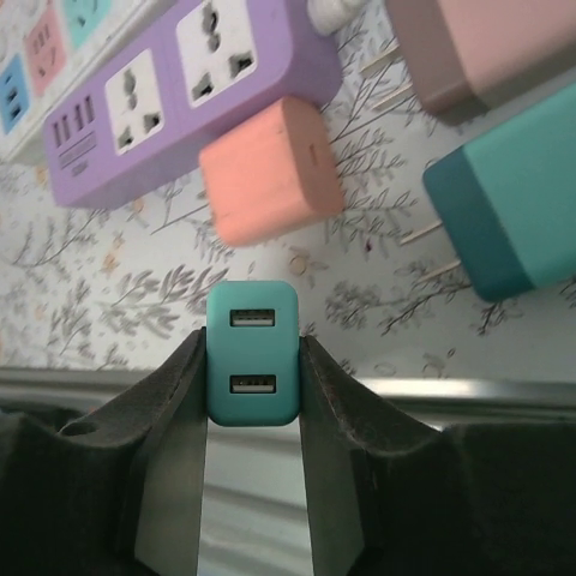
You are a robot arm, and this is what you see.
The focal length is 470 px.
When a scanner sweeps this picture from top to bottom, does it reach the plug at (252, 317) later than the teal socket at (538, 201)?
yes
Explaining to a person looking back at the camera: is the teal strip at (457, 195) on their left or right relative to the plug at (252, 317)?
left
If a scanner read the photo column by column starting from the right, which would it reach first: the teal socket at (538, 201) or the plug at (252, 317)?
the teal socket
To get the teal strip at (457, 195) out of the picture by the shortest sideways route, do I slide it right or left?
right
